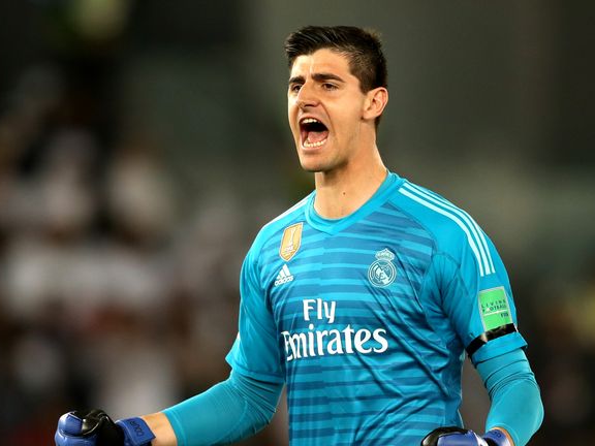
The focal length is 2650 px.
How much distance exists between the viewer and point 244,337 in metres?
9.22

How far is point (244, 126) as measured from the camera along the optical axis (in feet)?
84.6

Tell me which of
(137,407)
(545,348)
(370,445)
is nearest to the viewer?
(370,445)

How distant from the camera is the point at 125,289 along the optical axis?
67.9ft

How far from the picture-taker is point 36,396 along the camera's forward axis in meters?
18.6

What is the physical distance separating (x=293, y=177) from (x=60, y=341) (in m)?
4.19

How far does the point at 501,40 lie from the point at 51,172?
11175 millimetres

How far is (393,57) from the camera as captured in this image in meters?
30.9

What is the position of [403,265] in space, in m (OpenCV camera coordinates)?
(0.33, 0.14, 8.34)

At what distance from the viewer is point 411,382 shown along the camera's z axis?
829 cm

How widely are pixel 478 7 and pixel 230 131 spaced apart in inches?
264

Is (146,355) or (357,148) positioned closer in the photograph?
(357,148)

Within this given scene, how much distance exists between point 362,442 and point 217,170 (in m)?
16.4

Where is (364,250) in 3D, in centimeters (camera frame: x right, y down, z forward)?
(21, 9, 852)

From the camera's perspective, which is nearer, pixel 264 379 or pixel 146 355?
pixel 264 379

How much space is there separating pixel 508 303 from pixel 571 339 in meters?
16.1

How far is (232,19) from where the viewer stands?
2893cm

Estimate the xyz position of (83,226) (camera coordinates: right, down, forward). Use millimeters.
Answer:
(-1698, 29, 21001)

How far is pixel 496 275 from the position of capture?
826 cm

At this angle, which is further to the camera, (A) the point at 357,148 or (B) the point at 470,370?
(B) the point at 470,370

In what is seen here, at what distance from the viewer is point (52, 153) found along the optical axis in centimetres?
2183

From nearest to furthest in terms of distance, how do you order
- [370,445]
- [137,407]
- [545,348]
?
[370,445] < [137,407] < [545,348]

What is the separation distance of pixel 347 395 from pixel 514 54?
2337 centimetres
